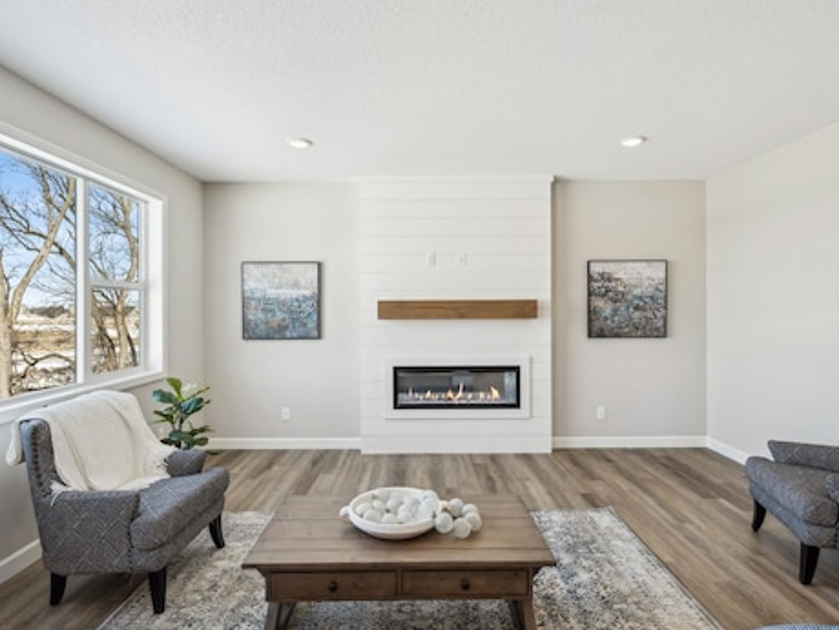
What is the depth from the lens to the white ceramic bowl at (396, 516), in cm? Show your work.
Edge pixels: (339, 511), (438, 510)
Real size parallel to the image plane ~ 40.4 cm
Apparent size = sqrt((438 - 339)**2 + (511 - 510)**2) = 99 px
Focal length ~ 470 px
Depth = focal length * real size / apparent size = 470 * 40.4 / 99 = 191.8 cm
